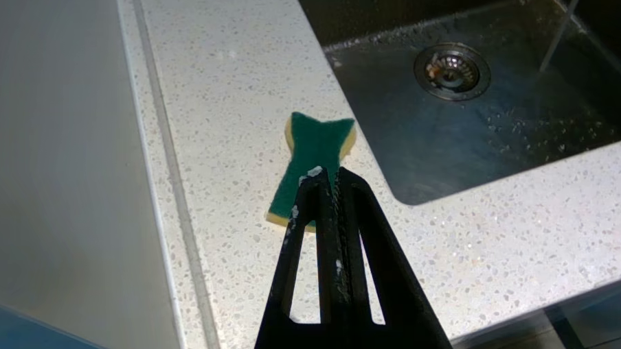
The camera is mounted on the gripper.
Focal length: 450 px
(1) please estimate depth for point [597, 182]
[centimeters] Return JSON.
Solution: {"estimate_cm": 36}
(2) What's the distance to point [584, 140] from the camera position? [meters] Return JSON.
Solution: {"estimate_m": 0.65}
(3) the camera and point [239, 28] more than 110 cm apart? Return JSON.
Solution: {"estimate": false}
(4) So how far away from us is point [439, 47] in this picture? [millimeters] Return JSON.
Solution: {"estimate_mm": 749}
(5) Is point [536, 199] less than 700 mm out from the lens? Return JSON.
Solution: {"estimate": true}
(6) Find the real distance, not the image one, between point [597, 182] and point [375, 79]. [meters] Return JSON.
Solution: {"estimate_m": 0.41}
